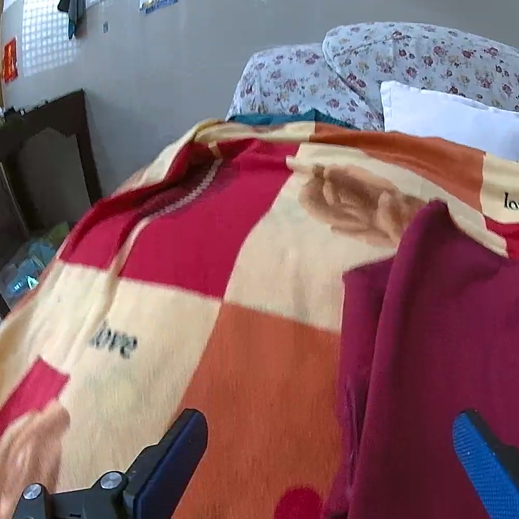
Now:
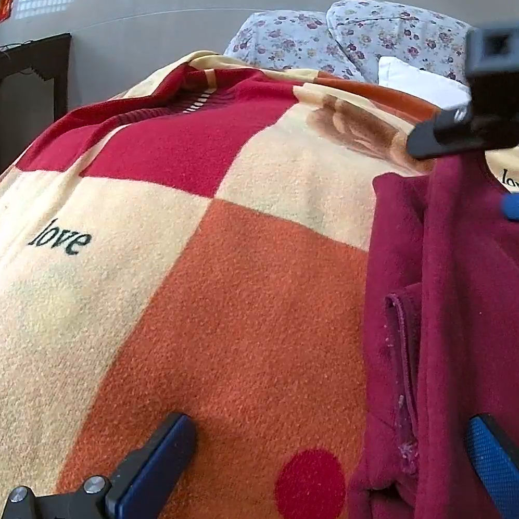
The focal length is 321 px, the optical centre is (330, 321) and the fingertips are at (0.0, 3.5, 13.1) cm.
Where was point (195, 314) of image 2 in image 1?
[217, 397]
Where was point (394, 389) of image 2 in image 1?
[348, 448]
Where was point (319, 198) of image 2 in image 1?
[303, 294]
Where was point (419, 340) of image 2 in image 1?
[365, 409]
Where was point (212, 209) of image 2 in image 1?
[222, 311]
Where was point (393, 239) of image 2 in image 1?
[356, 331]
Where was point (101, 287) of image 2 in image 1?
[150, 381]
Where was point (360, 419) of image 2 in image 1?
[335, 465]
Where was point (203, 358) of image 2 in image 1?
[224, 428]
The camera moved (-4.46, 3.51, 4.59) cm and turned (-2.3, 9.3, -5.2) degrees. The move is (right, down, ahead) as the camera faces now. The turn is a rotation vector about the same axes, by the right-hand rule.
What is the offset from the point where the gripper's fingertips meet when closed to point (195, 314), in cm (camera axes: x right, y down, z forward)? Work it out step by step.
In image 1: (217, 397)
Lens distortion: too large to triangulate
Depth by eye ≈ 12.3 cm
Right of the camera ≈ -5.5 cm
Down from the camera ≈ -0.3 cm
From the fingertips = (right, down, depth) − fingertips = (-5.5, -0.3, 12.3) − (0.0, 3.5, 13.1) = (-5.5, -3.8, -0.8) cm
Would closing now pinch that exact spot? no
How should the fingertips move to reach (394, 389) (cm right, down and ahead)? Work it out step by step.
In image 1: (348, 448)
Lens distortion: small
Without the rotation = (348, 448) rotated by (2.3, -9.3, 5.2) degrees = (285, 433)
Parallax in x = 285 − 394 = -109 px
Pixels from centre = 285 − 330 = -45 px
Depth = (focal length × move right − pixels from centre × move ahead) / parallax = (321 × (-4.46) − (-45) × 4.59) / (-109) = (-1431.66 − (-206.55)) / (-109) = -1225.11 / (-109) = 11.2 cm
Right of the camera = (x − centre x) × depth / focal length = (394 − 330) × 11.2 / 321 = 2.2 cm
Down from the camera = (y − centre y) × depth / focal length = (389 − 321) × 11.2 / 321 = 2.4 cm
From the fingertips = (right, down, depth) − fingertips = (2.2, 2.4, 11.2) − (0.0, 3.5, 13.1) = (2.2, -1.1, -1.9) cm
Would closing now pinch that exact spot? maybe
